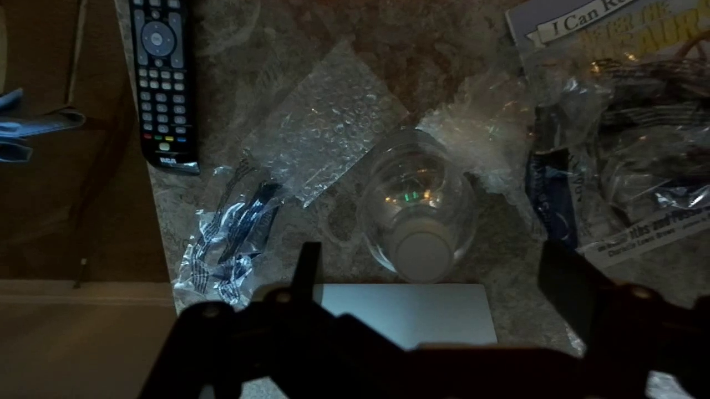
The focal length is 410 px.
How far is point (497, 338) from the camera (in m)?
0.410
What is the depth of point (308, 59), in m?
0.343
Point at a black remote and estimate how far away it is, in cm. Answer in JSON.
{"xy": [161, 35], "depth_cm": 32.1}
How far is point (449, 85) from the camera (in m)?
0.338
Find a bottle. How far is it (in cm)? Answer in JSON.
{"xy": [417, 201], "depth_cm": 20.2}
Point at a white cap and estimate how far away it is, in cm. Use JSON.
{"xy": [422, 240], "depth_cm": 17.4}
